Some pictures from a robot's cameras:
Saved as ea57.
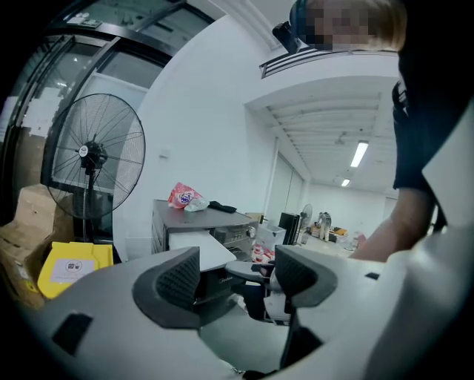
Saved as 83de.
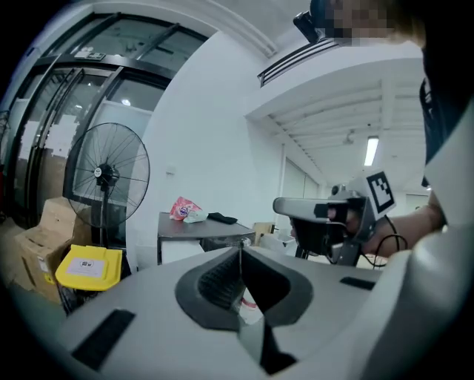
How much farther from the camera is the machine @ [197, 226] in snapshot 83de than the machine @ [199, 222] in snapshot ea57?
0.15 m.

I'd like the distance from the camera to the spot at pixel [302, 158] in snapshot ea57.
Approximately 3.60 m.

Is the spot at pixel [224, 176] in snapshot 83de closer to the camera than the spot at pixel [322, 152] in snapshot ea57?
Yep.

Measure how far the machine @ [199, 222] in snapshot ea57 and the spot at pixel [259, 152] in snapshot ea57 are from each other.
Approximately 1.81 m.

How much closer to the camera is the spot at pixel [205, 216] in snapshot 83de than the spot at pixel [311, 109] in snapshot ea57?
0.74 m.

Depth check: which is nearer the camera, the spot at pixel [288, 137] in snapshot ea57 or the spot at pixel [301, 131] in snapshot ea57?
The spot at pixel [301, 131] in snapshot ea57.

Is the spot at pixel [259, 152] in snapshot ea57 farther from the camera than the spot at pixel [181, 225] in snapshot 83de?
Yep.

